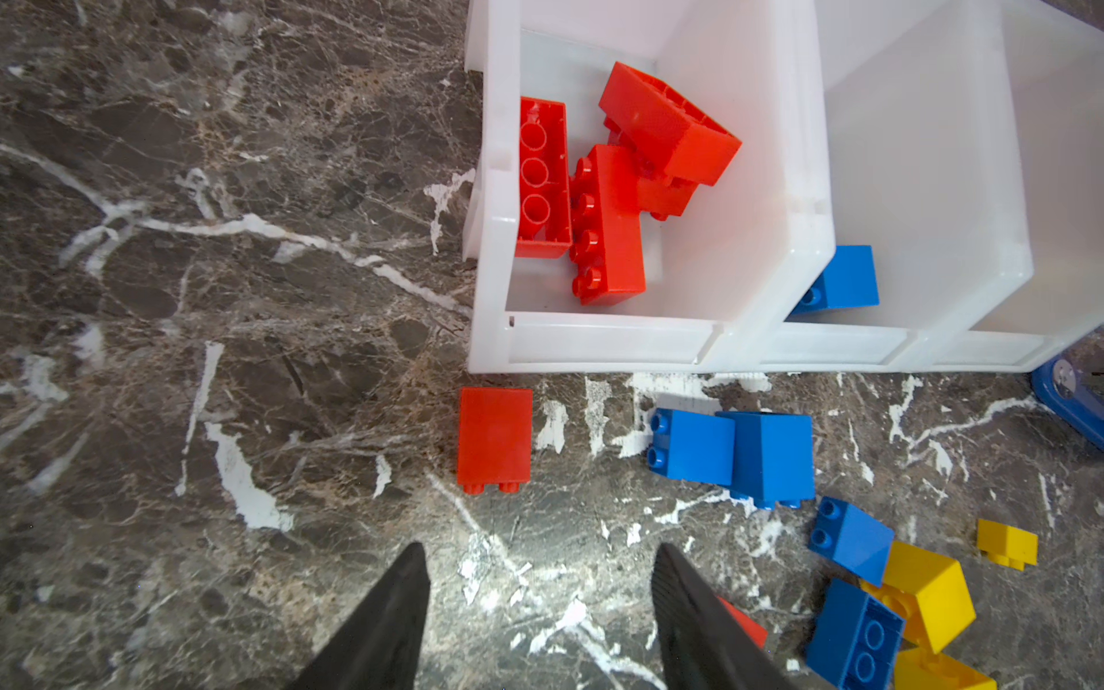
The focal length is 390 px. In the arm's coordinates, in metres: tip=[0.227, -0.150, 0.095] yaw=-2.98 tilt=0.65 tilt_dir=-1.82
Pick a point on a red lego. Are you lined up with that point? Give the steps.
Red lego: pixel (496, 410)
Going straight down, the gripper lands at: (482, 493)
Gap right in the picture ≈ 0.005 m
Gap up in the picture ≈ 0.034 m
Picture right, in the arm's axes = (cos(yaw), sin(yaw)) = (cos(-2.98), sin(-2.98)) = (-0.987, -0.161)
Picture up, in the arm's axes = (-sin(yaw), cos(yaw)) = (0.161, -0.987)
Move = gap right · picture right + gap up · picture up = 0.005 · (-0.987, -0.161) + 0.034 · (0.161, -0.987) = (0.001, -0.034) m
Goal = tip + move = (0.227, -0.150) + (0.001, -0.034) = (0.228, -0.184) m
Length of the move = √(0.001² + (-0.034)²) = 0.034 m
Lined up (within 0.02 m)? 0.034 ≥ 0.02, so no
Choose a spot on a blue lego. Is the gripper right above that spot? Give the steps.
Blue lego: pixel (853, 648)
Going straight down, the gripper lands at: (482, 493)
Gap right in the picture ≈ 0.193 m
Gap up in the picture ≈ -0.084 m
Picture right, in the arm's axes = (cos(yaw), sin(yaw)) = (cos(-2.98), sin(-2.98)) = (-0.987, -0.161)
Picture up, in the arm's axes = (-sin(yaw), cos(yaw)) = (0.161, -0.987)
Move = gap right · picture right + gap up · picture up = 0.193 · (-0.987, -0.161) + (-0.084) · (0.161, -0.987) = (-0.204, 0.052) m
Goal = tip + move = (0.227, -0.150) + (-0.204, 0.052) = (0.023, -0.098) m
Length of the move = √((-0.204)² + 0.052²) = 0.211 m
Lined up (within 0.02 m)? 0.211 ≥ 0.02, so no
